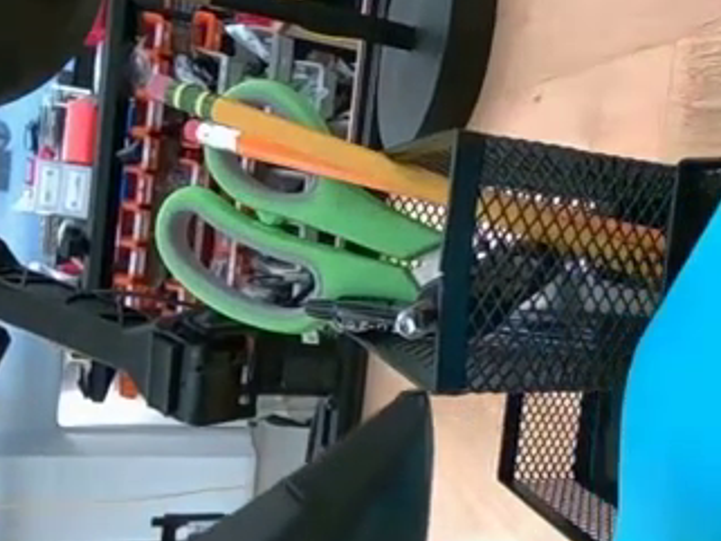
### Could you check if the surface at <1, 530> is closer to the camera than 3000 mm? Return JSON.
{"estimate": false}

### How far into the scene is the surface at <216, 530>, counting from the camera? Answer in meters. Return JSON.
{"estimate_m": 0.067}

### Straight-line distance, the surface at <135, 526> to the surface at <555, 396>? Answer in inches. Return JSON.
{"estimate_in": 225.1}

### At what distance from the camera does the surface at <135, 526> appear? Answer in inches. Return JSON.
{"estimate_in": 214.1}

